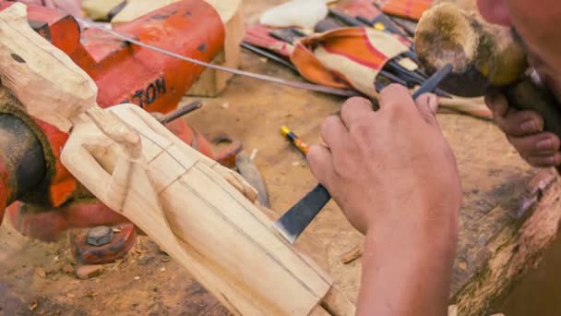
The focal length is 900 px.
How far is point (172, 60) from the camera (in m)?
0.904
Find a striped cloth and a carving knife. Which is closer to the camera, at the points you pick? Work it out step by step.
Striped cloth: at (346, 57), depth: about 110.1 cm
Carving knife: at (320, 191), depth: about 65.6 cm
Compare the depths: 65.6 < 110.1
Closer to the camera: carving knife
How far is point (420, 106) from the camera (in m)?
0.661
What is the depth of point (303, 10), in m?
1.253
